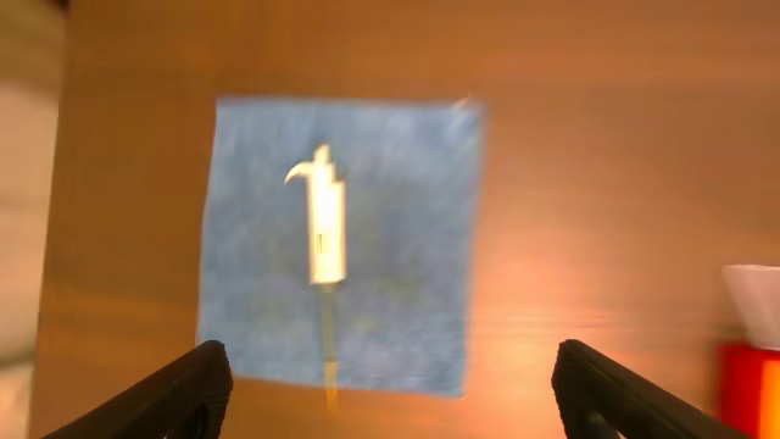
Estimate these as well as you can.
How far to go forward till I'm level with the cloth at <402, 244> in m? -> 0.297
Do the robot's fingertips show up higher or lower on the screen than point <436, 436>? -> higher
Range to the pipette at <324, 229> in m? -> 0.422
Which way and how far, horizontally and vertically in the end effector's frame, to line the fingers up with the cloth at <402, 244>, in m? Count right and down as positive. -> +0.003, +0.138
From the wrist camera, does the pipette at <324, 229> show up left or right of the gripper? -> left
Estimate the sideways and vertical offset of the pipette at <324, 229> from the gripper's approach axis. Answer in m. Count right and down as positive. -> -0.080, +0.123
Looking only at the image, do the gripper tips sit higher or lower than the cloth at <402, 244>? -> lower
